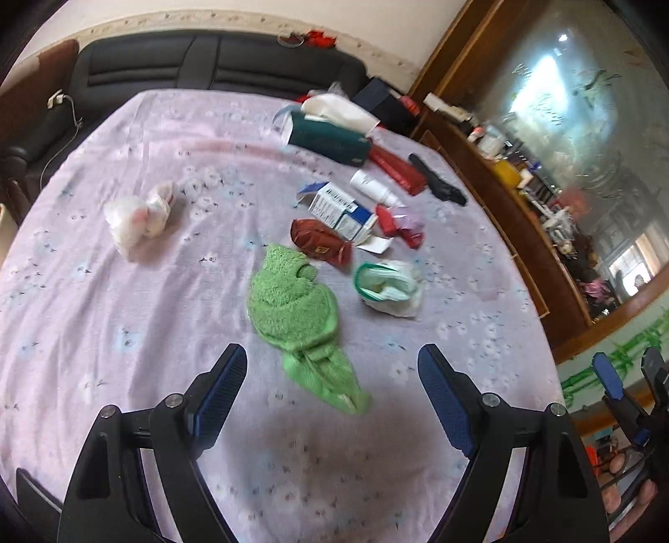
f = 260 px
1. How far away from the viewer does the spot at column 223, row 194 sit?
28.5 cm.
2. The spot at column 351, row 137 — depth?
39.7 cm.
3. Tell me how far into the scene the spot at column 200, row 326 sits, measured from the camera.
19.4 cm.
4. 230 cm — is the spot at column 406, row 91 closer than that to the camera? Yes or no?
Yes.
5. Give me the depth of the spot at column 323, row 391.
19.9 cm.
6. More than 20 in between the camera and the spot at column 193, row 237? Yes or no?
No.
